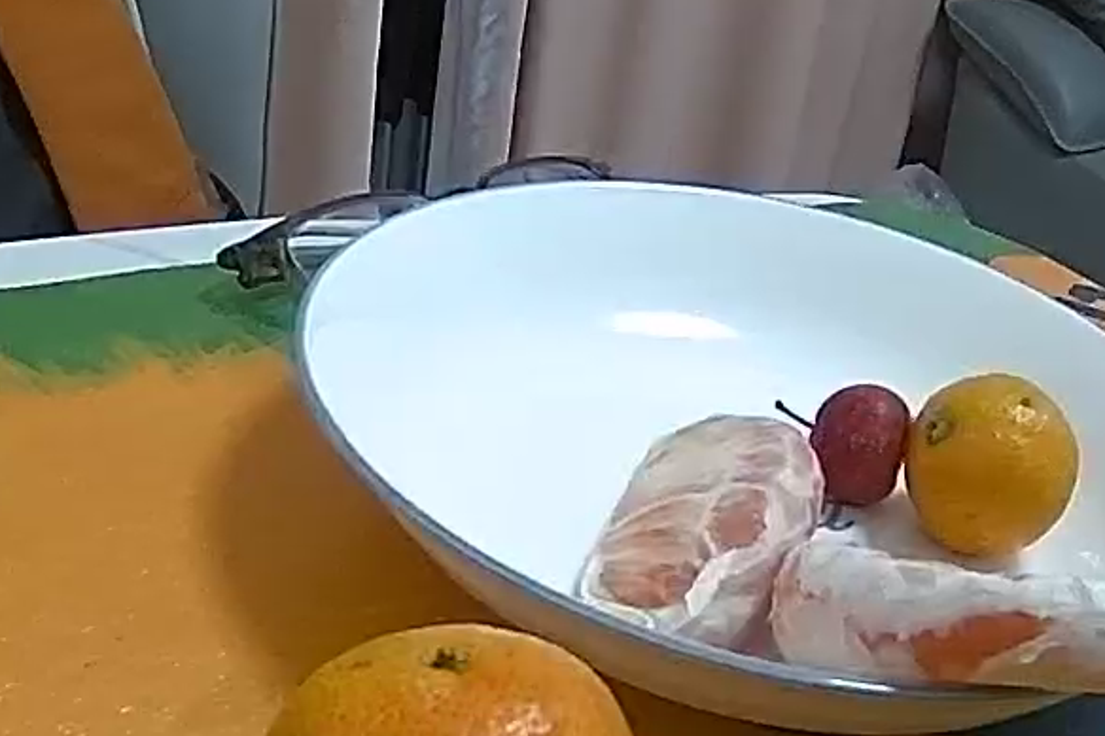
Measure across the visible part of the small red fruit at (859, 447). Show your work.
Real size ≈ 2.7 cm
Edge pixels: (859, 385), (859, 506)
Size in the image = 506 − 385 = 121 px
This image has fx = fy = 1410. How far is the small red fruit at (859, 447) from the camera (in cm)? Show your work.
Depth = focal length × real size / size in the image = 1410 × 2.7 / 121 = 31.5 cm
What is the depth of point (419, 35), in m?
1.67
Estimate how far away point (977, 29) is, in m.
1.90
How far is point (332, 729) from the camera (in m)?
0.14
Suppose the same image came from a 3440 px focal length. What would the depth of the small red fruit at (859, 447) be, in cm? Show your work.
Depth = focal length × real size / size in the image = 3440 × 2.7 / 121 = 76.8 cm
